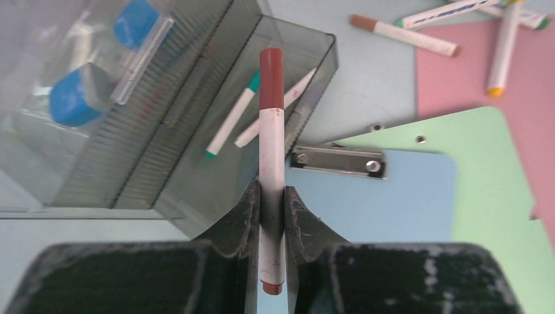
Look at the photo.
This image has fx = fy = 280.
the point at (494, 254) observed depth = 24.1 cm
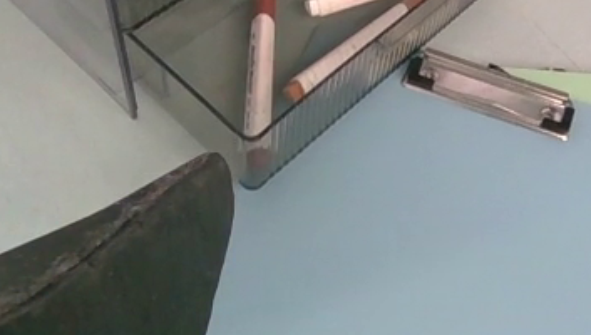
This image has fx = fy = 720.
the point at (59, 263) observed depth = 10.1 cm
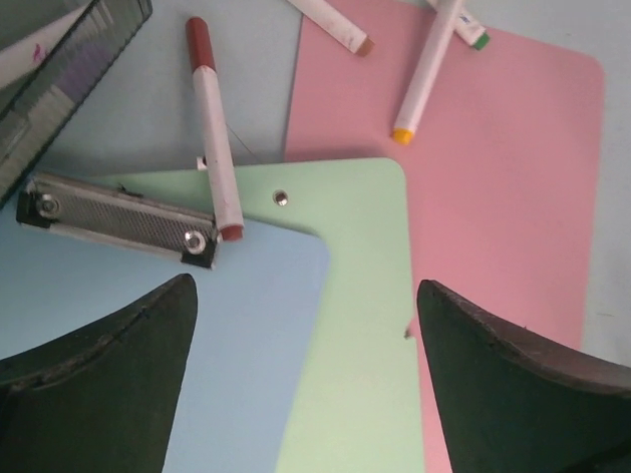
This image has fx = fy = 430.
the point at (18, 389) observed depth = 6.1 cm
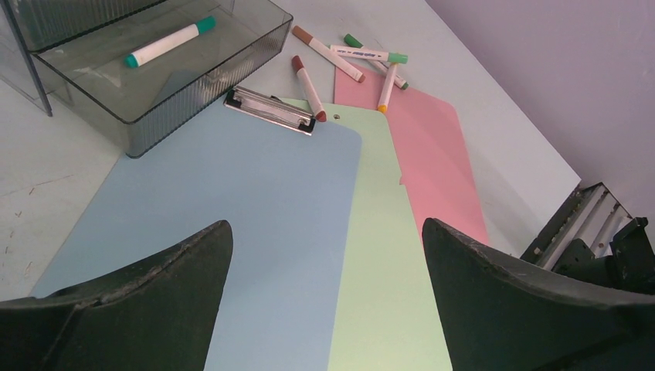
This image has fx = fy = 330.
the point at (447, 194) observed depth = 43.2 cm
